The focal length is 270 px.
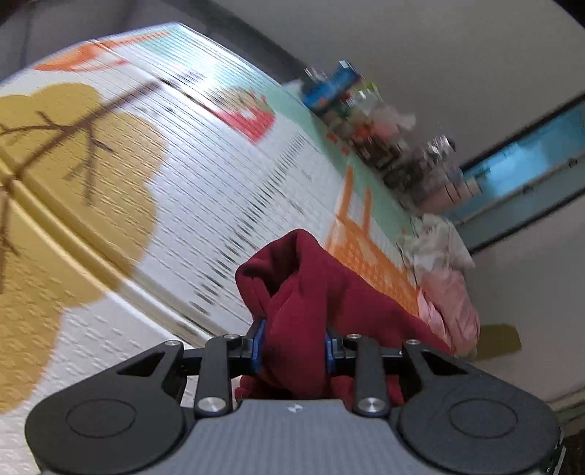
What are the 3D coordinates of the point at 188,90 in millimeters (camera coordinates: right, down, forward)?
(-171, -274, 360)

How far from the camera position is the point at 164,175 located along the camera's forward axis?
0.263m

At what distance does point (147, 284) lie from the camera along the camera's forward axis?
211mm

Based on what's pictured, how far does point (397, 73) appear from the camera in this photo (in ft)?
3.249

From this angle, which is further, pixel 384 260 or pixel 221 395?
pixel 384 260

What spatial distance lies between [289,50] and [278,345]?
135.7 centimetres

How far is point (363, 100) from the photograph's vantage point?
1.953ft

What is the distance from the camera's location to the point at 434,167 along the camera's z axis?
75.6 cm

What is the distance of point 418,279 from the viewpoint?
1.921 feet

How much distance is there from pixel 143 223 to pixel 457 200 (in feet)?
2.821

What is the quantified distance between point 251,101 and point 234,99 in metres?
0.043

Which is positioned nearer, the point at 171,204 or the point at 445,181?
the point at 171,204

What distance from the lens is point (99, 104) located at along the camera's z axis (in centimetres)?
23.9

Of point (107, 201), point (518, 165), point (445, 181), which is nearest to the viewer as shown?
point (107, 201)

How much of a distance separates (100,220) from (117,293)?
0.071m

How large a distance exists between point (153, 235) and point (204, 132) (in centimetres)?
17.6

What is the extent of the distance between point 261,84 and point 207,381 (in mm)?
617

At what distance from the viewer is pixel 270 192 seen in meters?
0.358

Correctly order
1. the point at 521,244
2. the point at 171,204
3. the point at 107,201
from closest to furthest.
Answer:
the point at 107,201
the point at 171,204
the point at 521,244

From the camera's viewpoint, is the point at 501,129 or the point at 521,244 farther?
the point at 521,244

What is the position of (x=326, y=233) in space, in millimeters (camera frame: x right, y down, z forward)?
(49, -37, 403)

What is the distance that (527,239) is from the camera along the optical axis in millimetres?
1341

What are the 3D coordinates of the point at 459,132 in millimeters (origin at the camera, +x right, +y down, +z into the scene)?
(862, -653, 1116)
